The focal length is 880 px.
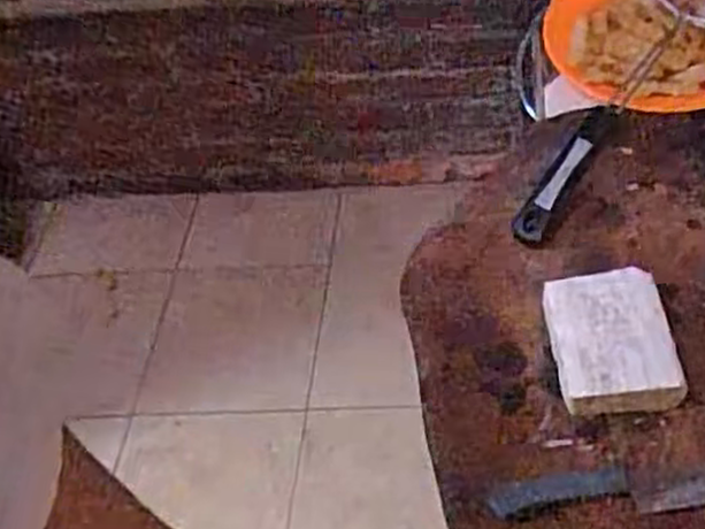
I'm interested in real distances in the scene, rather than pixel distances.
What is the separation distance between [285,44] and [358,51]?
12.9cm

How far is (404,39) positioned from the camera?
152.4 cm

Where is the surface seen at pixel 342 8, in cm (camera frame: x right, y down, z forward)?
(-2.1, -44.4, 151.3)

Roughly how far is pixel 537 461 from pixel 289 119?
1.257m

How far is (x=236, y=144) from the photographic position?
5.825 ft

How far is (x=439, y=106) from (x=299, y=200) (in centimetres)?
32.1

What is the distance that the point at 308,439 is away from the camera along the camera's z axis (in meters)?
1.557

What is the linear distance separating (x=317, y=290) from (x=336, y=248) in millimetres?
82

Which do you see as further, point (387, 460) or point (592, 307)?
point (387, 460)

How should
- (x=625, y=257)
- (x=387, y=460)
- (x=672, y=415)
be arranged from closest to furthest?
(x=672, y=415) → (x=625, y=257) → (x=387, y=460)

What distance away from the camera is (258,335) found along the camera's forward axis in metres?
1.688

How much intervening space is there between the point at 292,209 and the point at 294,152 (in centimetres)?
15.3

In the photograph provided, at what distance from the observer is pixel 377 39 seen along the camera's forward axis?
5.072ft

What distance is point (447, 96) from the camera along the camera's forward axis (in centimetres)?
158.8

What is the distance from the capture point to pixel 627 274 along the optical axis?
23.54 inches

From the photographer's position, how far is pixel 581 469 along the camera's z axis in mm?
559

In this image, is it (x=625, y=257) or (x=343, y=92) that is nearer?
(x=625, y=257)

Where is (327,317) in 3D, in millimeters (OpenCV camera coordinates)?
(-42, 93, 1670)

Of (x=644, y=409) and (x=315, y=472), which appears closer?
(x=644, y=409)

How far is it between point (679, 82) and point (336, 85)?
0.986 meters

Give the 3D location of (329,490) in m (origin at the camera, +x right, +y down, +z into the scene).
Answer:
(-0.030, 0.361, 1.532)

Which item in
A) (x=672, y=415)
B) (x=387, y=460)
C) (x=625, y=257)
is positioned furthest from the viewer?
(x=387, y=460)

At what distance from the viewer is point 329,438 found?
5.083 ft
